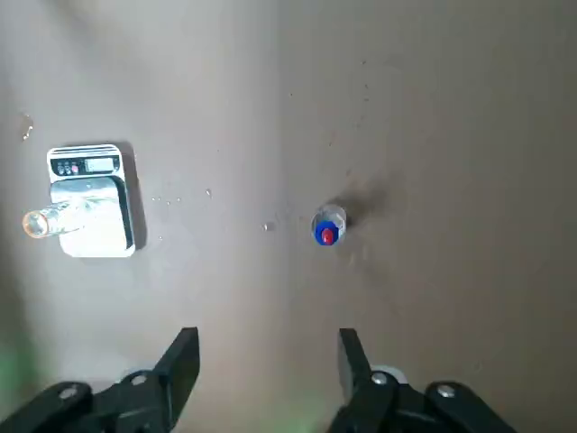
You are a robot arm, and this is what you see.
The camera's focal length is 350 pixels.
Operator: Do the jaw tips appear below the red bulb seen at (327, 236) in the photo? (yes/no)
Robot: yes
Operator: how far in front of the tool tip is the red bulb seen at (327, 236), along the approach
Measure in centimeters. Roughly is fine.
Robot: 34 centimeters
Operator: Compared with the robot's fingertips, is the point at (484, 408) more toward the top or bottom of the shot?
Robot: bottom
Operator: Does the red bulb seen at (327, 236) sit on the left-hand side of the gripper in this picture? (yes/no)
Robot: no
